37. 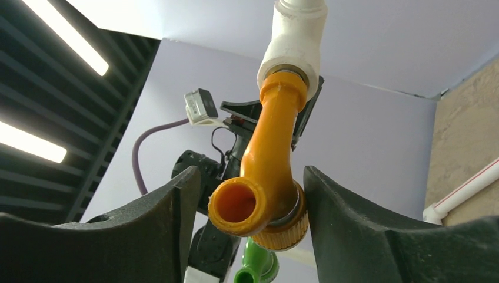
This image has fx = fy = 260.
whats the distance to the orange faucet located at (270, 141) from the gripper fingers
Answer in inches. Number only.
1.3
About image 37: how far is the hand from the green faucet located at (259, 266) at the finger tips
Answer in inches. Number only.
5.6
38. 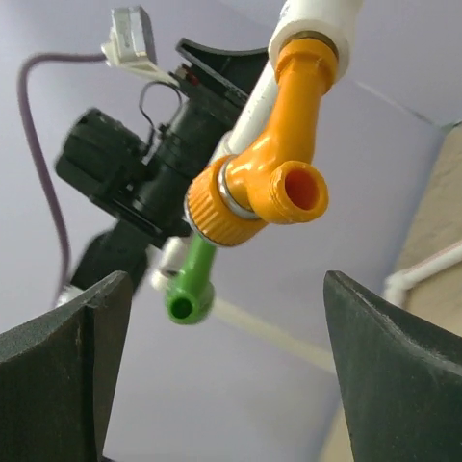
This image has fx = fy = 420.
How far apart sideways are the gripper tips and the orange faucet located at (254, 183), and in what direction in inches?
0.4 right
